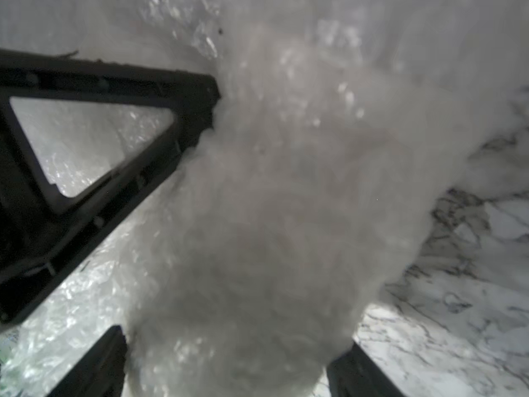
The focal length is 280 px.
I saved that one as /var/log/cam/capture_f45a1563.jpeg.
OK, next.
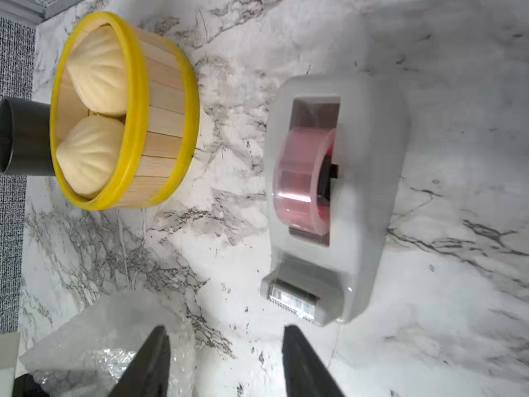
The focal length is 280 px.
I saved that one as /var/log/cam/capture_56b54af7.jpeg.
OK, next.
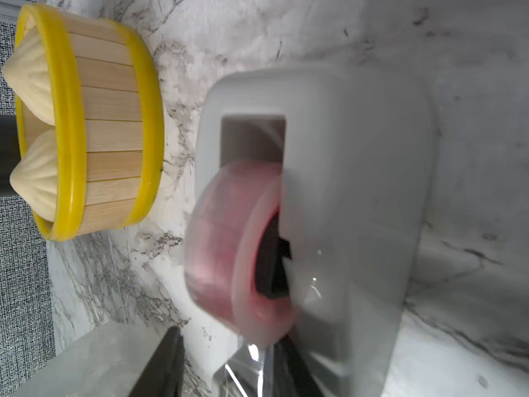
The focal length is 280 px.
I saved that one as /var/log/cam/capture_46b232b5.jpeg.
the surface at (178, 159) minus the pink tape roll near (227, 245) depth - 10.8 cm
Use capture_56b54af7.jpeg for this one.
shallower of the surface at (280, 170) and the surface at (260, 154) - the surface at (280, 170)
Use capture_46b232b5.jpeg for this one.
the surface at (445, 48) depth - 8.1 cm
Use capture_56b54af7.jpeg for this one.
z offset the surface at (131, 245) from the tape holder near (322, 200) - 16.9 cm
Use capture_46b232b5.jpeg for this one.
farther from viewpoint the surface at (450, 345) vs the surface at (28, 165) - the surface at (28, 165)
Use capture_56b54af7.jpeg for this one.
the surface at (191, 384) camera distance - 24.6 cm
